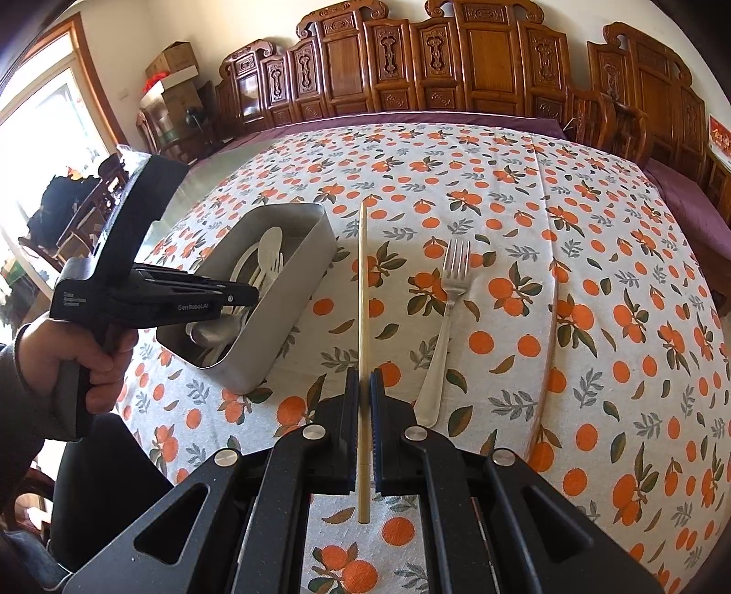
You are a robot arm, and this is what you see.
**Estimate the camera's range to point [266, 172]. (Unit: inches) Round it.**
22 inches

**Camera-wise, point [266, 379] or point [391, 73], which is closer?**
Point [266, 379]

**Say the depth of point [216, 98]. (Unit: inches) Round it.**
55 inches

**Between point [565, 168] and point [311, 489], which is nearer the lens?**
Point [311, 489]

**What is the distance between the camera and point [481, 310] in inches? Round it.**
9 inches

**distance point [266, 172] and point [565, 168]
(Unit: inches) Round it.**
24 inches

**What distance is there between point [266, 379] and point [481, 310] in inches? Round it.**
8 inches

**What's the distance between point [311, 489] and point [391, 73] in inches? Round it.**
57 inches

